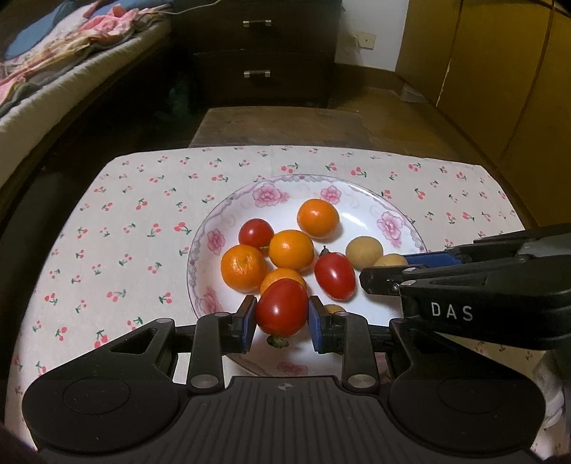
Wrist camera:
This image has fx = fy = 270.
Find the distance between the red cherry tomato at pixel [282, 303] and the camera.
13.8 cm
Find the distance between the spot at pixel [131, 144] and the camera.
49.8 cm
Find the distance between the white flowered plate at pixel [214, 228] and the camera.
21.1 cm
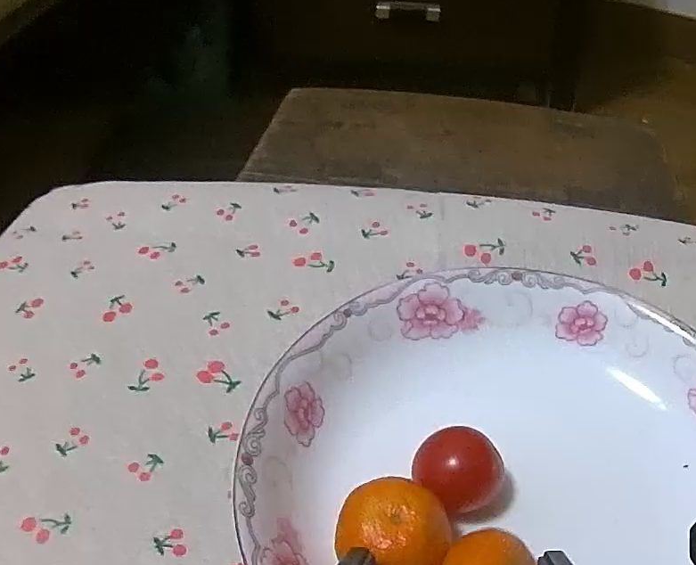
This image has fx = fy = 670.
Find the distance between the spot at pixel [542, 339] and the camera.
25.4 cm
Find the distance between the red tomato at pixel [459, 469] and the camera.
19.4 cm
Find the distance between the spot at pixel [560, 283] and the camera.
25.5 cm
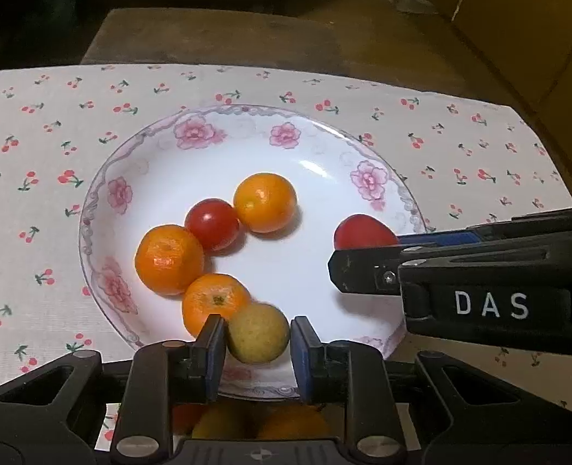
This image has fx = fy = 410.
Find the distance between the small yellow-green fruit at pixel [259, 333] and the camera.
14.3 cm
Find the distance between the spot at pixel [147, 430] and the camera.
6.5 cm
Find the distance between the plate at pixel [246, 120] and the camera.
26.2 cm
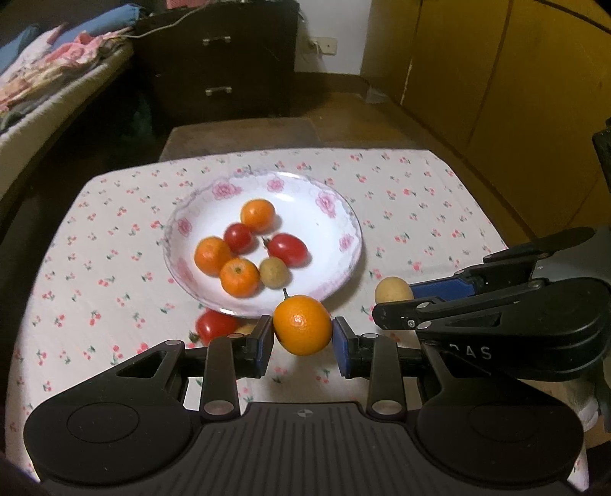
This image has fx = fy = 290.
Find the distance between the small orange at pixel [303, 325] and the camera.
14.1 cm
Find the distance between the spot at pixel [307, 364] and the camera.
21.6 cm
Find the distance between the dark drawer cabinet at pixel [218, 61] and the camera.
78.8 cm
